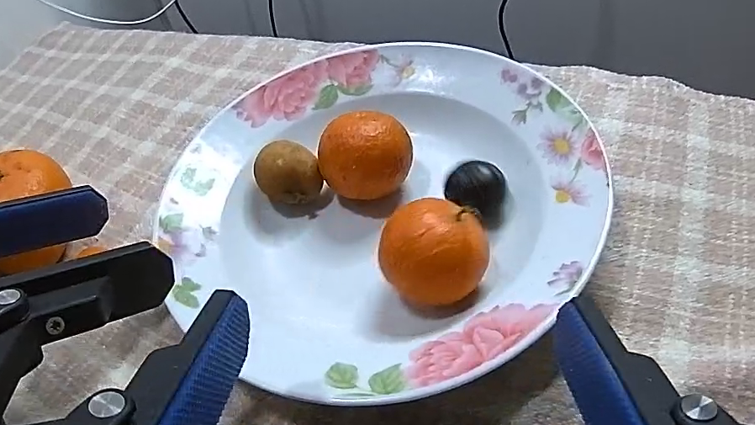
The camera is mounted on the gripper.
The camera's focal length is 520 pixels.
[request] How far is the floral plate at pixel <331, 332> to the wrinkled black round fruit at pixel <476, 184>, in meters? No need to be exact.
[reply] 0.08 m.
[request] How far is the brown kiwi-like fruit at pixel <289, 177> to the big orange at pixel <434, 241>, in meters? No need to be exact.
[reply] 0.08 m.
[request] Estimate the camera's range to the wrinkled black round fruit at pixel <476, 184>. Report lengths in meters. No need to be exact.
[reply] 0.20 m.
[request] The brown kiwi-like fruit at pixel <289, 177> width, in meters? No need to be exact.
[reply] 0.03 m.
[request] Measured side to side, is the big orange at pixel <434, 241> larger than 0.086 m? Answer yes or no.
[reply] No.
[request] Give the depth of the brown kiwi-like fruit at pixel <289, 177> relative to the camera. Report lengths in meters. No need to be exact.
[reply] 0.21 m.
